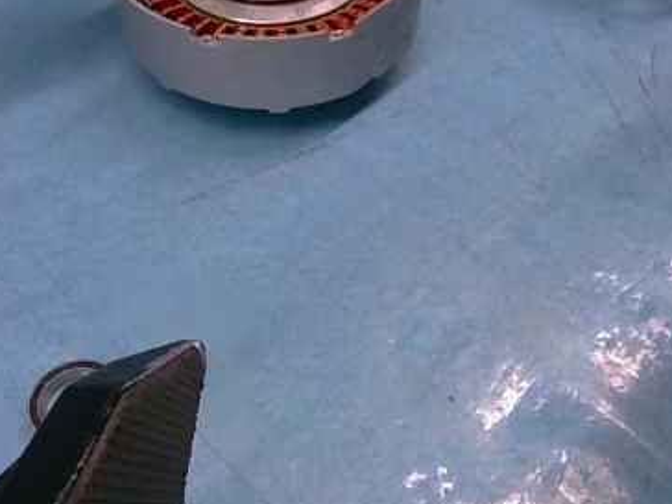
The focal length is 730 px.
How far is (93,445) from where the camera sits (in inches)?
2.91

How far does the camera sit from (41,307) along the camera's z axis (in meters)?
0.176

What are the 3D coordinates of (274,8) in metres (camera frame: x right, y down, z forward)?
(-0.017, -0.068, 0.204)

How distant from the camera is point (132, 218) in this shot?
19.3 cm

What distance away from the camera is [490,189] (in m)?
0.205

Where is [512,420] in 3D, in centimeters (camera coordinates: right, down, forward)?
(4.0, 3.8, 16.3)

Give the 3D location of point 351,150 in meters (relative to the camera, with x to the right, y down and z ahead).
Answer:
(0.005, -0.029, 0.211)

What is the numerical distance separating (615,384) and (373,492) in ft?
0.209

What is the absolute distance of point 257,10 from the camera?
20.3cm

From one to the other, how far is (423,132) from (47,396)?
12.5 centimetres

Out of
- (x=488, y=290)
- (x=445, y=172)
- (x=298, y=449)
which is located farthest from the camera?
(x=445, y=172)

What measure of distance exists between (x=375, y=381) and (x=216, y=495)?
0.043m

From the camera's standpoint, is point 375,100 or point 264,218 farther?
point 375,100

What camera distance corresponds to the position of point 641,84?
0.236 meters

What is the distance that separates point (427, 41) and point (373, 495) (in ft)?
0.503

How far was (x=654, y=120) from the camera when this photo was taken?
0.225 metres

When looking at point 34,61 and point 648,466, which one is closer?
point 648,466

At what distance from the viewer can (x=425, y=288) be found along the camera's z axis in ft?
0.598

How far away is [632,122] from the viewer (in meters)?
0.224

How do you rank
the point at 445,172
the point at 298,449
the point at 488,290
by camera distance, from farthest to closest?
the point at 445,172 → the point at 488,290 → the point at 298,449

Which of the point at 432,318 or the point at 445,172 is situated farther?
the point at 445,172

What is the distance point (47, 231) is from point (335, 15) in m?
0.097

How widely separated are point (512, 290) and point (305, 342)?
0.055m
